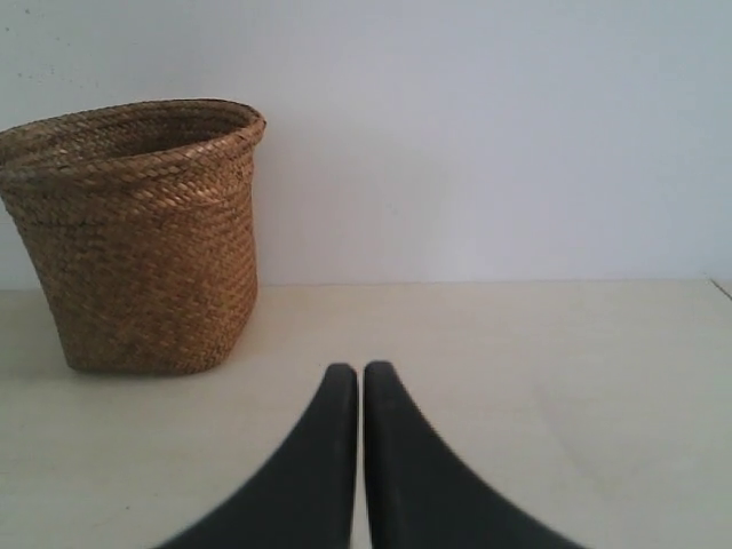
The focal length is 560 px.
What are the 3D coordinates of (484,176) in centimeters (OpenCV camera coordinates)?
(14.5, -8.9, 68.0)

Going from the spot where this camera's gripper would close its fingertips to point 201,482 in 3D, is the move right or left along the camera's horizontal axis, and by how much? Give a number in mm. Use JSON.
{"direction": "left", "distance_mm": 125}

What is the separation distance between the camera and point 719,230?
692 mm

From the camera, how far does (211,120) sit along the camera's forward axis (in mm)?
657

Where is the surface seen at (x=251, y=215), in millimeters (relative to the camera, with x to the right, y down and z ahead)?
(-121, -37, 602)

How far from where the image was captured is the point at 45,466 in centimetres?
46.5

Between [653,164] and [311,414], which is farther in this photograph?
[653,164]

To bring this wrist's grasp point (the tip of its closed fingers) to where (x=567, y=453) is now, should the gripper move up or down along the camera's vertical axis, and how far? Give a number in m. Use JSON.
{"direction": "down", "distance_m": 0.129}

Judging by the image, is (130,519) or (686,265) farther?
(686,265)

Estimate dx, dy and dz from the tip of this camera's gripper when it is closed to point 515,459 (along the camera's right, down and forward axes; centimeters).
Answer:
(11.9, 13.3, 32.7)

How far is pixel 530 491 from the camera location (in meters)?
0.416

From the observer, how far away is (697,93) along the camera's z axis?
24.47 inches

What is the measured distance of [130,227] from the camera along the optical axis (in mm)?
478

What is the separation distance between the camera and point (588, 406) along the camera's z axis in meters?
0.502

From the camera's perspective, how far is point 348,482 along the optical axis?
0.075m

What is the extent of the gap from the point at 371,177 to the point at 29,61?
16.36 inches

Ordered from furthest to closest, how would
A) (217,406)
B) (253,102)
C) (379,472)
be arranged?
(253,102)
(217,406)
(379,472)

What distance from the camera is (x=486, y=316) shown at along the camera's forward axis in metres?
0.662

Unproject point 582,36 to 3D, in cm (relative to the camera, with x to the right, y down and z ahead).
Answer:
(23.2, -22.8, 60.4)

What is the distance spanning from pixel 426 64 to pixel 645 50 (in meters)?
0.232

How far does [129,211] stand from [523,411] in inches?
14.87

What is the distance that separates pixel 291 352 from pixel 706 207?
51.9 centimetres

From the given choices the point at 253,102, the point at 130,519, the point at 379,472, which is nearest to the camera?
the point at 379,472

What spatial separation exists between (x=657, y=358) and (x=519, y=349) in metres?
0.131

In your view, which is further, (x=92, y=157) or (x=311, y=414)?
(x=92, y=157)

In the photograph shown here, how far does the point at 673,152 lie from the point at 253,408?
0.541 metres

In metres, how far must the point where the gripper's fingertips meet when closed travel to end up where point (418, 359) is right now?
0.473
